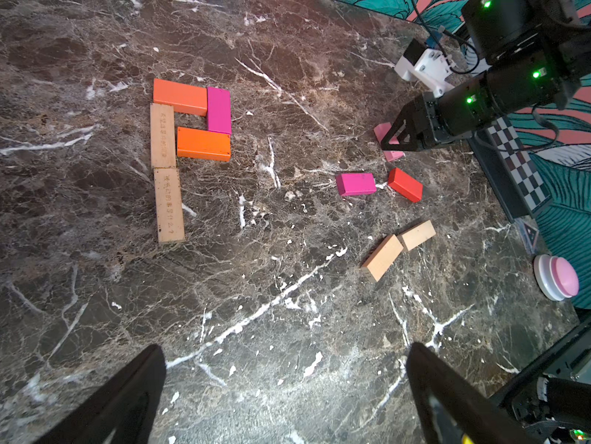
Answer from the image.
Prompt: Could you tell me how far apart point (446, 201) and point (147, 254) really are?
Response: approx. 19.5 in

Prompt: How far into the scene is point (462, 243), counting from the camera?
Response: approx. 18.5 in

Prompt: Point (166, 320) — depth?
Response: approx. 9.4 in

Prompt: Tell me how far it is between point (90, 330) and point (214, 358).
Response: approx. 4.4 in

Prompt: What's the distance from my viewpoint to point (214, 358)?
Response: approx. 9.9 in

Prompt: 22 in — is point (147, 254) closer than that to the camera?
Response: yes

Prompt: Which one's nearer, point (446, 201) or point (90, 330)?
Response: point (90, 330)

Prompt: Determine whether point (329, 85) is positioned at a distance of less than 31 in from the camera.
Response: yes

